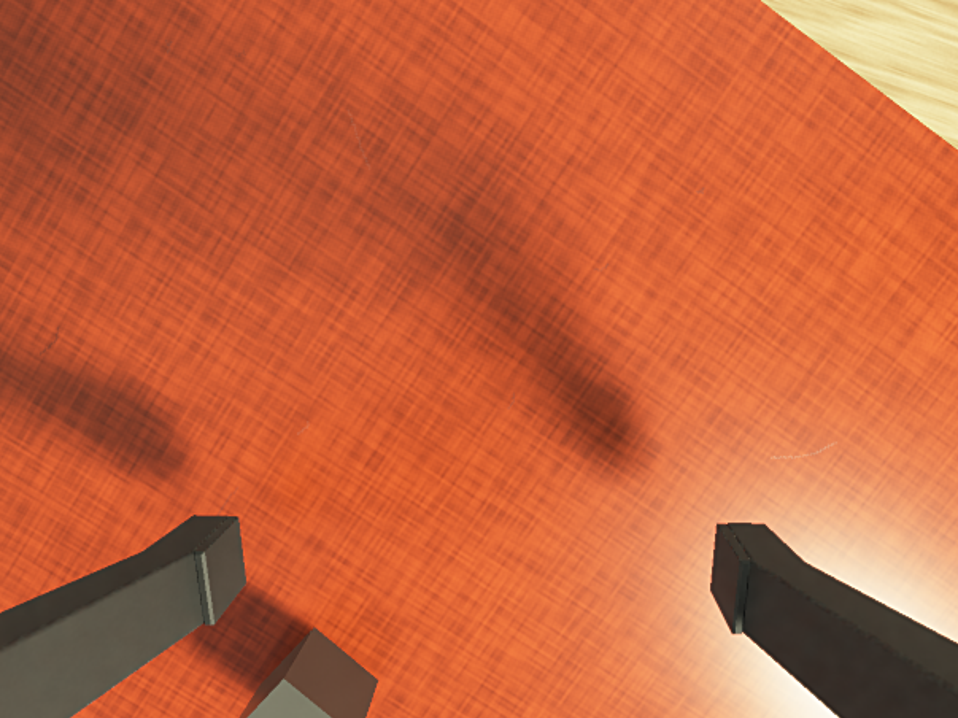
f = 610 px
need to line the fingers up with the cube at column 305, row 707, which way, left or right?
left
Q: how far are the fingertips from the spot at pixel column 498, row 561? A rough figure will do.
3 centimeters
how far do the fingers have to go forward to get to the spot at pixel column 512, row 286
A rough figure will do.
3 centimeters
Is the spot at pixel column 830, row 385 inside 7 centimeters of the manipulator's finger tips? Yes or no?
no
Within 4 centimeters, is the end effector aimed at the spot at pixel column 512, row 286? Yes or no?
no
